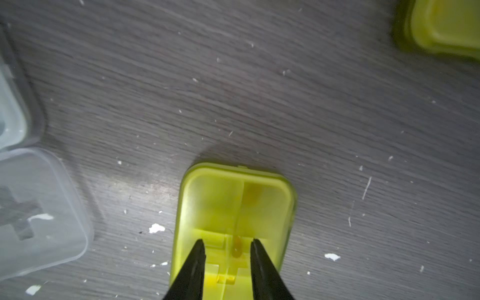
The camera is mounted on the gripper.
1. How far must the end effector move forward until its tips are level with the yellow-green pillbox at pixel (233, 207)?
around 15 millimetres
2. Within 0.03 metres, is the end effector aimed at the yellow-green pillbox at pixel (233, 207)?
yes
